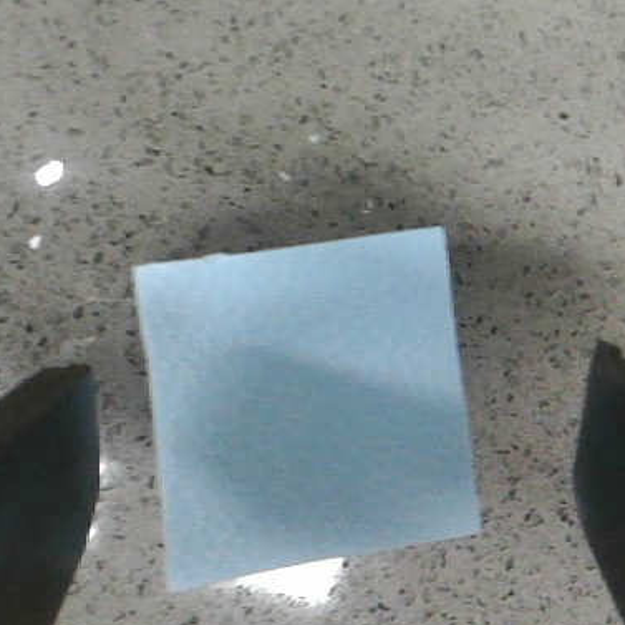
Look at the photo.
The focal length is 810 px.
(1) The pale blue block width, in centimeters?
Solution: 5.8 cm.
